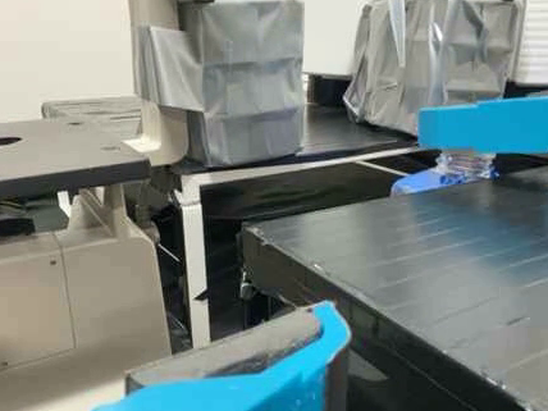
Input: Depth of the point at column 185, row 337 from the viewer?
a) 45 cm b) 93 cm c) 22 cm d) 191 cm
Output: a) 45 cm
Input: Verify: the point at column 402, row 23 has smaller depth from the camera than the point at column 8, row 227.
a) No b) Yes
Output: a) No
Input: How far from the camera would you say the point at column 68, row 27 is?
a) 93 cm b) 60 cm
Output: a) 93 cm
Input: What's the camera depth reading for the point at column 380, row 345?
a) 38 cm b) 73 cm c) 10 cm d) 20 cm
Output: d) 20 cm
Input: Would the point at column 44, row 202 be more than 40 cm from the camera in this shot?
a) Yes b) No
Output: a) Yes
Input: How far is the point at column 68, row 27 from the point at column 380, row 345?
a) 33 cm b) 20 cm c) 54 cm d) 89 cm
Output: d) 89 cm
